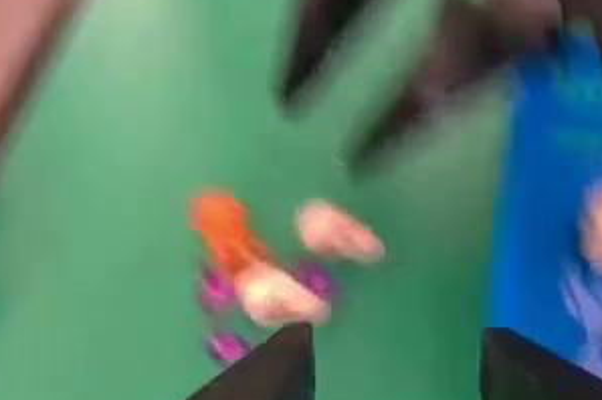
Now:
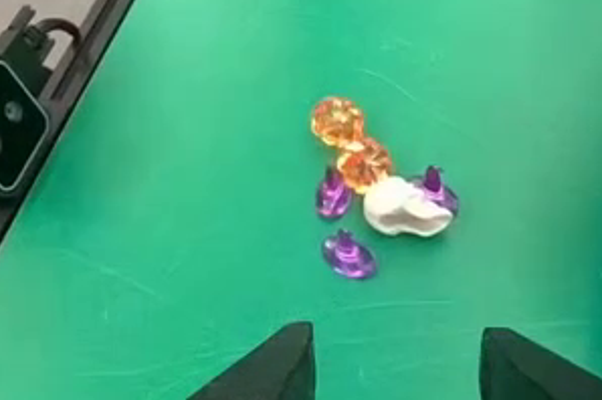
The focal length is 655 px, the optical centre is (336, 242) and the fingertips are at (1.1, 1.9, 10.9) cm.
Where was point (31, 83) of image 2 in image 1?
out of view
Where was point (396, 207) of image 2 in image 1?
[275, 300]
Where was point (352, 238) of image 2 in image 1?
[233, 333]
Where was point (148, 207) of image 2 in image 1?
[35, 316]
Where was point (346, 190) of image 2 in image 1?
[225, 285]
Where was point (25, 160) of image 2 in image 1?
out of view
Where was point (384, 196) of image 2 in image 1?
[263, 290]
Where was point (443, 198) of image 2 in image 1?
[321, 289]
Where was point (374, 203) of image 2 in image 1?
[253, 296]
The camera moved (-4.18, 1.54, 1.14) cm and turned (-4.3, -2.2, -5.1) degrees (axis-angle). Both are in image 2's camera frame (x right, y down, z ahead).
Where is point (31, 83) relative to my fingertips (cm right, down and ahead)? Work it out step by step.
In image 1: out of view, so can't triangulate
Estimated depth ≈ 29.6 cm
Right of the camera = (x − centre x) × depth ÷ focal length = (31 − 336) × 29.6 ÷ 655 = -13.8 cm
Down from the camera = (y − centre y) × depth ÷ focal length = (83 − 242) × 29.6 ÷ 655 = -7.2 cm
From the fingertips = (right, down, depth) − fingertips = (-13.8, -7.2, 29.6) − (1.1, 1.9, 10.9) = (-14.9, -9.1, 18.7) cm
Is that point where the fingertips would close? no
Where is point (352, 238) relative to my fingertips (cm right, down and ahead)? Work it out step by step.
In image 1: (233, 333)
Lens distortion: small
Without the rotation = (233, 333) rotated by (4.3, 2.2, 5.1) degrees = (254, 275)
Disparity in x = 254 − 352 = -98 px
Pixels from centre = 254 − 336 = -82 px
Depth = (focal length × move right − pixels from centre × move ahead) ÷ disparity = (655 × (-4.18) − (-82) × 1.14) ÷ (-98) = (-2737.9 − (-93.48)) ÷ (-98) = -2644.42 ÷ (-98) = 27.0 cm
Right of the camera = (x − centre x) × depth ÷ focal length = (352 − 336) × 27.0 ÷ 655 = 0.7 cm
Down from the camera = (y − centre y) × depth ÷ focal length = (238 − 242) × 27.0 ÷ 655 = -0.2 cm
From the fingertips = (right, down, depth) − fingertips = (0.7, -0.2, 27.0) − (1.1, 1.9, 10.9) = (-0.4, -2.1, 16.1) cm
Is that point where the fingertips would close? no
